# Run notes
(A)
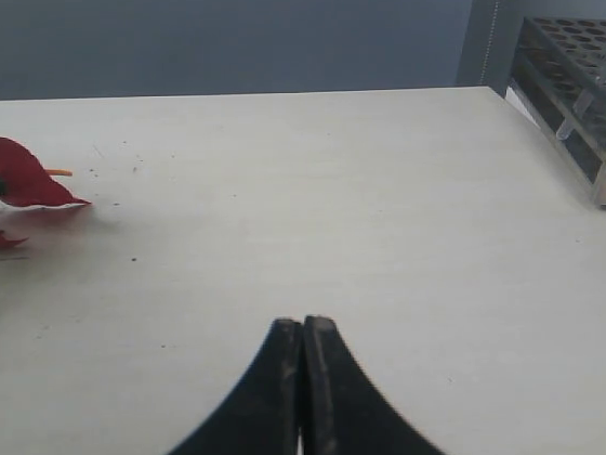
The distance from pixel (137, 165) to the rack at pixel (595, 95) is 0.41m.
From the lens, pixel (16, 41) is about 0.79m away.
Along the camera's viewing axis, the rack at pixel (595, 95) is 0.46m out.
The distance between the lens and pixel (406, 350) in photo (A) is 0.33m.
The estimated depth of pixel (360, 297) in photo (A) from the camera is 0.37m.
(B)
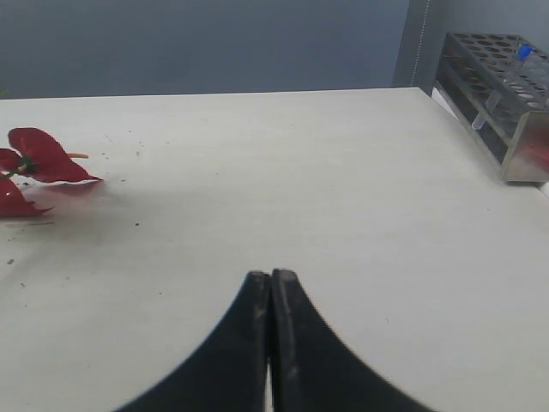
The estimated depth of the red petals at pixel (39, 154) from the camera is 0.40m.
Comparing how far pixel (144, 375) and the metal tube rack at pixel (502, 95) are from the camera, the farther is the metal tube rack at pixel (502, 95).
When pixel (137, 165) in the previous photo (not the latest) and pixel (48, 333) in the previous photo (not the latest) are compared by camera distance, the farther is pixel (137, 165) in the previous photo (not the latest).
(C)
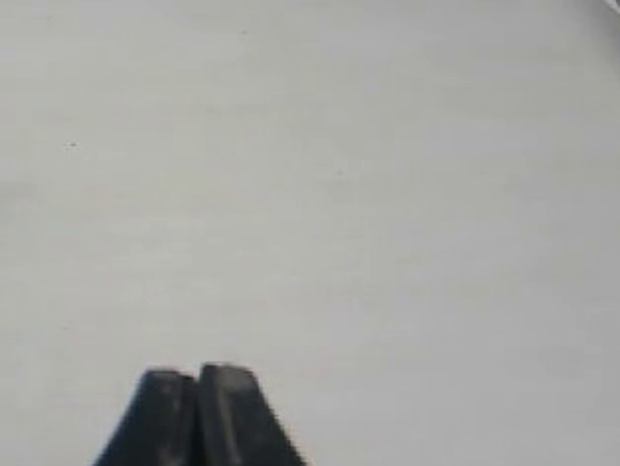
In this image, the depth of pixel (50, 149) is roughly 0.45m.
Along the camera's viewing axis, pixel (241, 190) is 0.43m out.
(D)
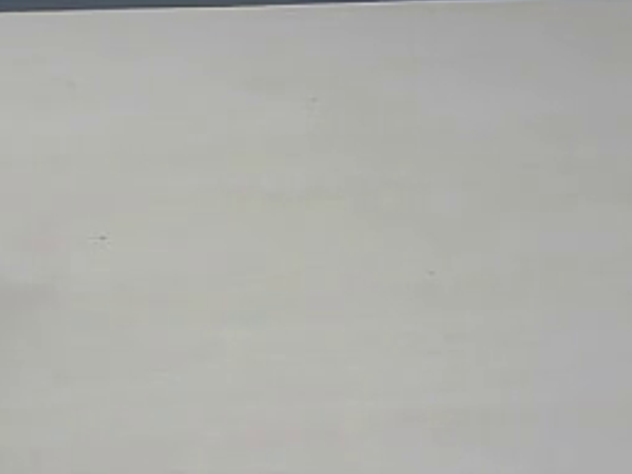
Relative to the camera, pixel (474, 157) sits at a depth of 0.56m.
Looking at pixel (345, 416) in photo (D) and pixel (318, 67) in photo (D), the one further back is pixel (318, 67) in photo (D).
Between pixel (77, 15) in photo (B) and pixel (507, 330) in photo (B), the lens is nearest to pixel (507, 330) in photo (B).
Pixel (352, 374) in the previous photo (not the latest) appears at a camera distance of 0.36m.
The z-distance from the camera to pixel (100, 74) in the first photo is 0.84m.
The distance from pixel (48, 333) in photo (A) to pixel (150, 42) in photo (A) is 0.60m.
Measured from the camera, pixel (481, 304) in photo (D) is 0.47m away.
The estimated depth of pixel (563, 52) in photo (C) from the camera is 0.56m.
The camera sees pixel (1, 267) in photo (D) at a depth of 0.46m.
